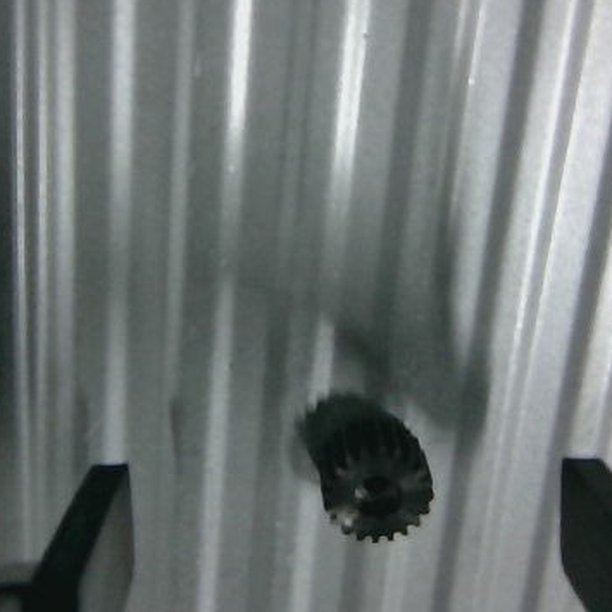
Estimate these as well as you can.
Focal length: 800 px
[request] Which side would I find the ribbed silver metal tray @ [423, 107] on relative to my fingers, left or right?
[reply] right
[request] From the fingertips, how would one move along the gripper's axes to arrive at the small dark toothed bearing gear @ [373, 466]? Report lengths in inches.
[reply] 0.2 right, 0.3 up, 0.2 back
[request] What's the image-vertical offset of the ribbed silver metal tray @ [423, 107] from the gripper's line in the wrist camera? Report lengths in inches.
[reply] 3.0 up
